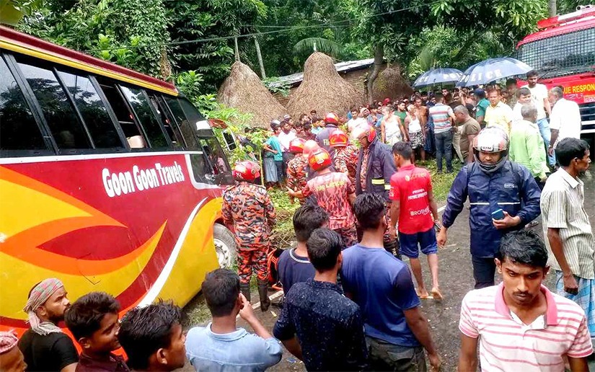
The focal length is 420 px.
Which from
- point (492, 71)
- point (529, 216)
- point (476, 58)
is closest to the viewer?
point (529, 216)

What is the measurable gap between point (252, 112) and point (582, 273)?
564 inches

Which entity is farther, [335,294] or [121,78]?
[121,78]

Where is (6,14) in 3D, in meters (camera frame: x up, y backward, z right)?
(1.13, -2.79, -1.92)

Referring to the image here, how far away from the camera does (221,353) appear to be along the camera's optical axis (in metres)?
2.06

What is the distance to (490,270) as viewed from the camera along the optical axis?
3.46 m

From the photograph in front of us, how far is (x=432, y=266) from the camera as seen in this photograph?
14.9 ft

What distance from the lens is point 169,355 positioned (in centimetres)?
198

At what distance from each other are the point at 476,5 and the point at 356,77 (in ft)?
26.1

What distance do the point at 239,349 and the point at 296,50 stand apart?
88.3 ft

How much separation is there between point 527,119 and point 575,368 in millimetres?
4967

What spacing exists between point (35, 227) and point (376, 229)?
218 cm

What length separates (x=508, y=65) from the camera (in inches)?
384

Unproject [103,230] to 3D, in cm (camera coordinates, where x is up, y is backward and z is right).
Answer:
(-35, -333, -153)

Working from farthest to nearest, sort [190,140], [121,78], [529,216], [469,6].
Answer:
1. [469,6]
2. [190,140]
3. [121,78]
4. [529,216]

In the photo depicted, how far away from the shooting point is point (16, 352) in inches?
75.3

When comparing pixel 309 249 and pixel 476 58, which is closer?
pixel 309 249

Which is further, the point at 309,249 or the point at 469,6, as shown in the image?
the point at 469,6

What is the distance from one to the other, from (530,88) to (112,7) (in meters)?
13.5

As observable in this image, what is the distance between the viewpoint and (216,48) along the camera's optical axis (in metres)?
17.7

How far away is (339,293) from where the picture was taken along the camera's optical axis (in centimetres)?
227

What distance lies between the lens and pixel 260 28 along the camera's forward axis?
23.2m

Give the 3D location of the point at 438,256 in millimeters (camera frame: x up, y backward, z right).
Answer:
(-957, -5750, 1923)
